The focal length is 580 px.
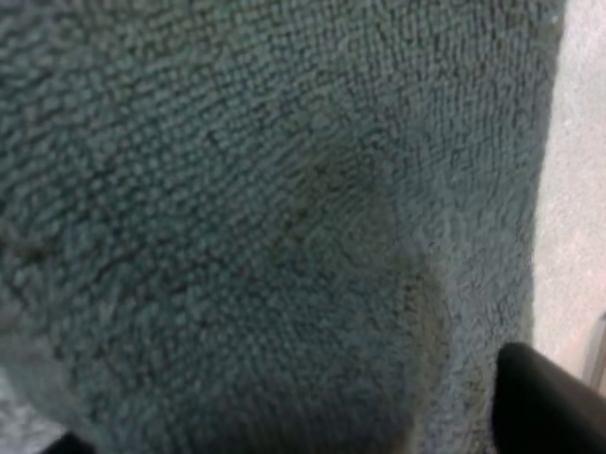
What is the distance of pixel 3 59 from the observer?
0.243ft

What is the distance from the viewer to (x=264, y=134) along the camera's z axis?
0.321 ft
